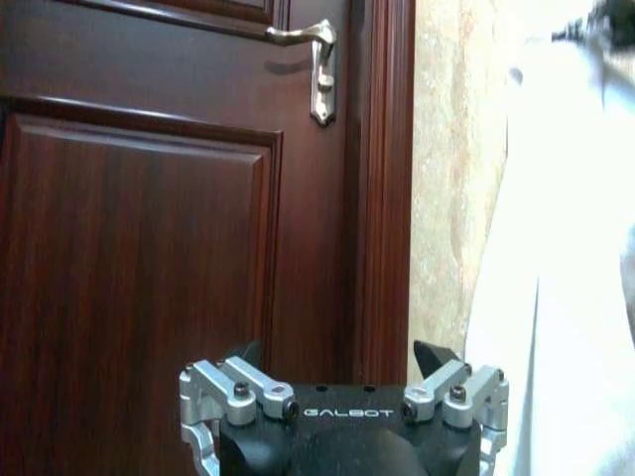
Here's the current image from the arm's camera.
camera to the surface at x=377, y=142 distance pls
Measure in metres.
0.480

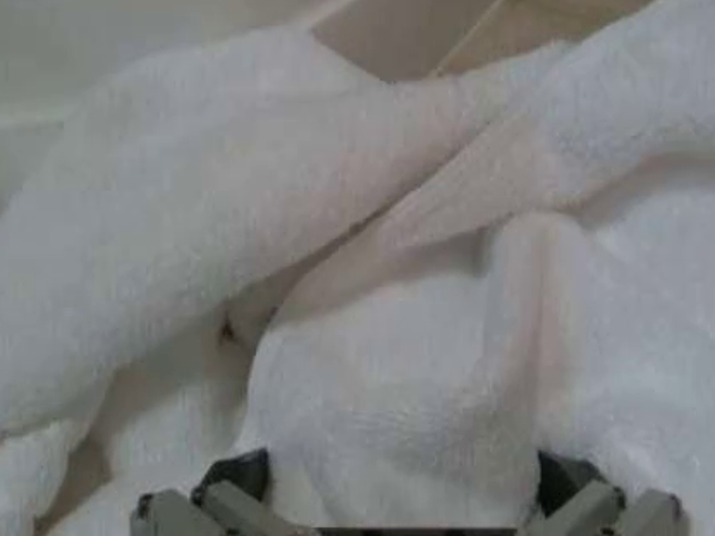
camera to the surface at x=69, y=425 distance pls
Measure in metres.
0.237

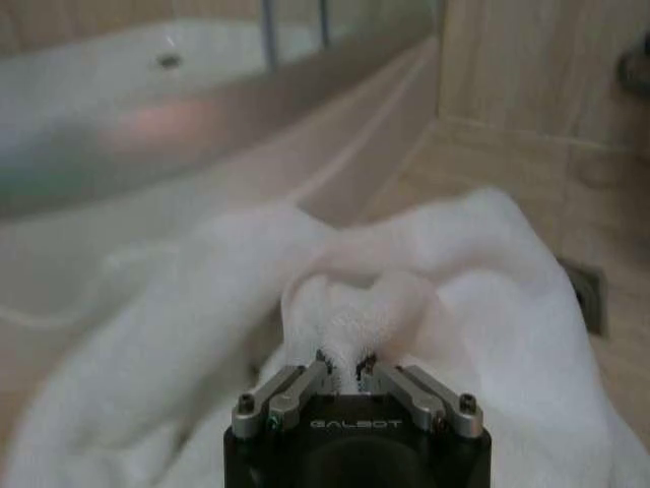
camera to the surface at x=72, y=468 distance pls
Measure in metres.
0.222

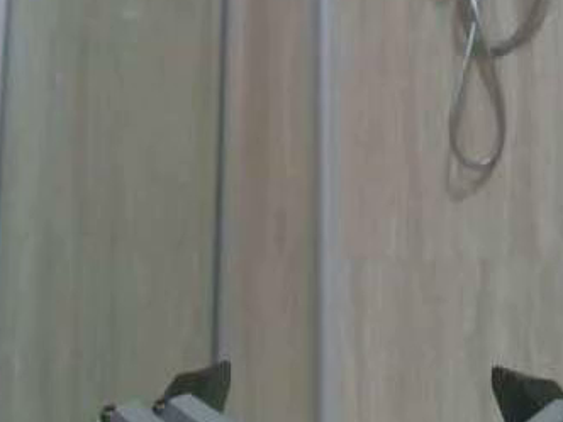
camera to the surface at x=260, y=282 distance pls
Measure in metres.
0.522

